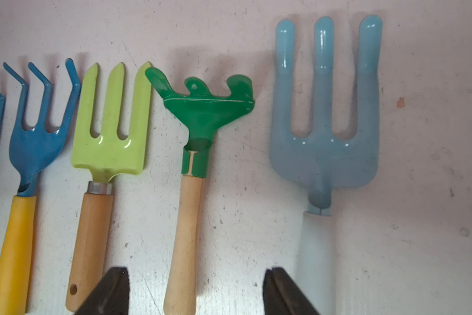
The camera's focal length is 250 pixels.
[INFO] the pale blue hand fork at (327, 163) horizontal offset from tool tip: 8 centimeters right.
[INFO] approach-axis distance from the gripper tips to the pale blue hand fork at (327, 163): 8 centimeters.
